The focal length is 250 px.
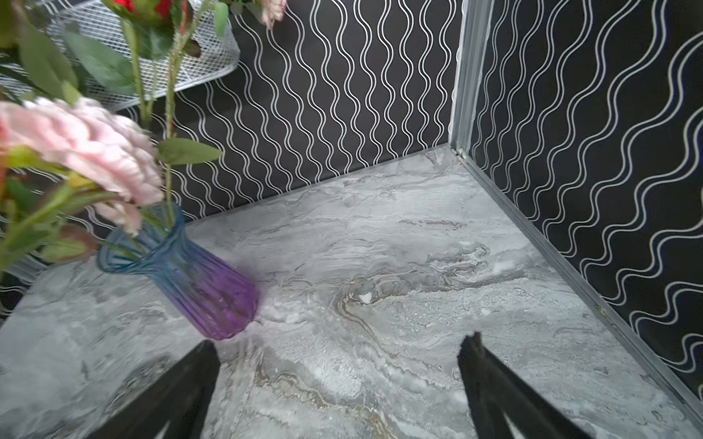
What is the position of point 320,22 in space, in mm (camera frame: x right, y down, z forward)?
(-39, -328, 447)

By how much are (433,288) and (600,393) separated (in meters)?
0.21

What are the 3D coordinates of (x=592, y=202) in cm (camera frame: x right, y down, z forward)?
(34.1, -1.6, 33.3)

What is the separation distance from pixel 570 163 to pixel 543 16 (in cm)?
19.5

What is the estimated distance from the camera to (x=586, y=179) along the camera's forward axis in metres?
0.33

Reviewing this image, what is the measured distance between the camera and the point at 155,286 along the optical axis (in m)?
0.54

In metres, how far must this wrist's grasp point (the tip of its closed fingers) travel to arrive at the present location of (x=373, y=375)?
0.30

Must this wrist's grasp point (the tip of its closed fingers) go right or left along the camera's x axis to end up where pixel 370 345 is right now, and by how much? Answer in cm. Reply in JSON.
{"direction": "right", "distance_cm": 4.4}

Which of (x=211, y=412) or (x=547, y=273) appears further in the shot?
(x=547, y=273)

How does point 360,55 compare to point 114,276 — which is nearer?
point 360,55

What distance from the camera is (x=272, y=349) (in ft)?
1.31

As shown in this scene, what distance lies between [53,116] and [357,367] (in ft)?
1.25

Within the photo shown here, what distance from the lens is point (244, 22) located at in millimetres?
431

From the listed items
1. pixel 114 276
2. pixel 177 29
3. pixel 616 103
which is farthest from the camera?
pixel 114 276

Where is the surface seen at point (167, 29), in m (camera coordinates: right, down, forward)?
(-0.134, -0.133, 0.188)

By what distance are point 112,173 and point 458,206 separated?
526 mm

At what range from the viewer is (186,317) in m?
0.36

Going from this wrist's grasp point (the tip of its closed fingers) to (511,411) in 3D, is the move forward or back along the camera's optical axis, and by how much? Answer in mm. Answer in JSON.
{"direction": "back", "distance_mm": 26}

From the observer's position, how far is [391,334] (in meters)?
0.38

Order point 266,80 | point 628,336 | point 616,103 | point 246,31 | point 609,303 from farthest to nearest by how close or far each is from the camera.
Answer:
point 266,80 > point 246,31 > point 609,303 > point 628,336 > point 616,103

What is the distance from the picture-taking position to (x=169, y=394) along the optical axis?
65mm

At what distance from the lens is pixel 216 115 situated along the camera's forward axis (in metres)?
0.53

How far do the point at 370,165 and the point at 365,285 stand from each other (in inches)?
13.04

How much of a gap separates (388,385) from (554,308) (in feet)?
0.86

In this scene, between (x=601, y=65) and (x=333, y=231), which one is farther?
(x=333, y=231)

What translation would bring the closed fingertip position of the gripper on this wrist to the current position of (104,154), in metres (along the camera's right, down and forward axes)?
(-0.123, -0.080, 0.032)

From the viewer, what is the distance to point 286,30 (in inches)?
17.56
